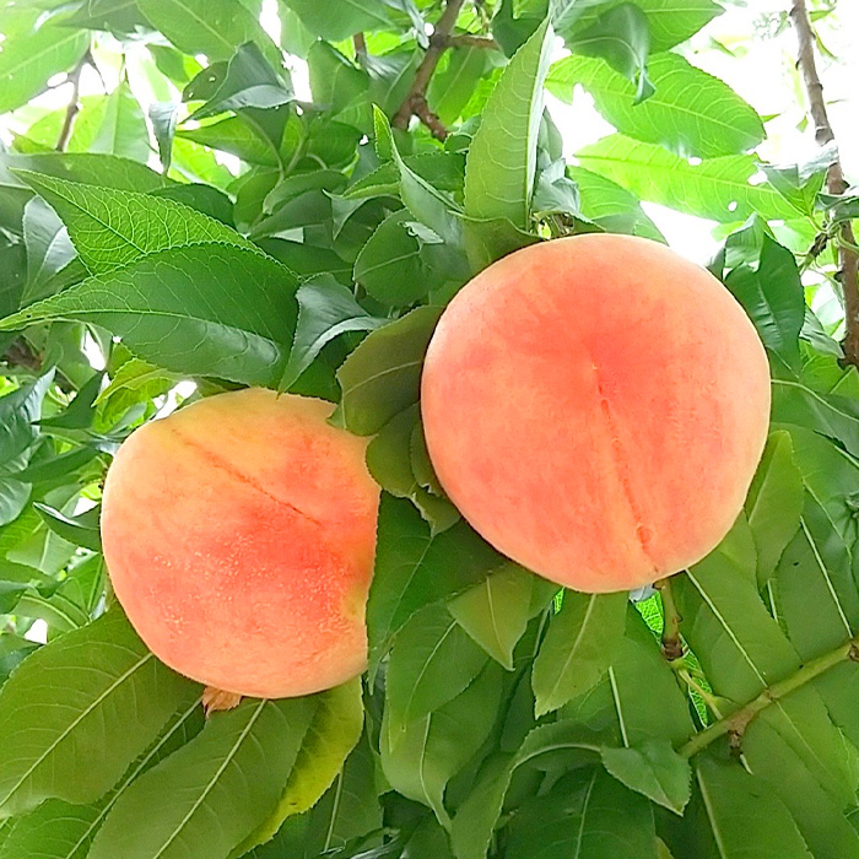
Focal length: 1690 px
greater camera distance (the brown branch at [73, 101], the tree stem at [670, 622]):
The brown branch
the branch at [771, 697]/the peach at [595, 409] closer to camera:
The peach
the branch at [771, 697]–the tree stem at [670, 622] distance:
3 cm
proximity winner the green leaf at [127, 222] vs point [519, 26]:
The green leaf at [127, 222]
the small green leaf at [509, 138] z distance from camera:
42 cm
